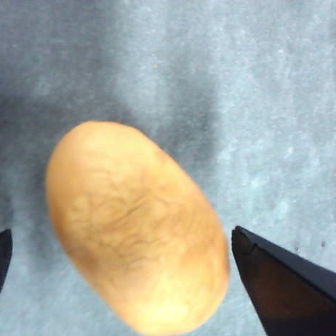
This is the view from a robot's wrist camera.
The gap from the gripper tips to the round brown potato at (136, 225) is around 26mm.
